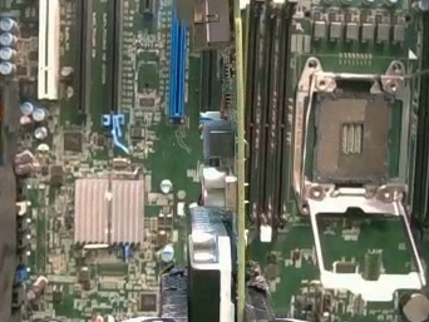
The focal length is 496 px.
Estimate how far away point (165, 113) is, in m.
0.32
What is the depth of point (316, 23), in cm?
31.4
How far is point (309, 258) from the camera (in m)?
0.33
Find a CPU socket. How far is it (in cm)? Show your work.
Pixel: (346, 127)
Endpoints: (347, 74), (365, 299)
Apparent span = sqrt((365 - 347)^2 + (299 - 74)^2) = 226 px
Physical span: about 14.0 cm
Distance from the camera = focal length * physical span / apparent span = 496 * 14.0 / 226 = 30.7 cm
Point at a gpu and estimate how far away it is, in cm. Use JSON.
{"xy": [212, 263], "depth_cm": 12.3}
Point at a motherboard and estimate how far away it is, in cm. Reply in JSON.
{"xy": [115, 83], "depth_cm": 31.2}
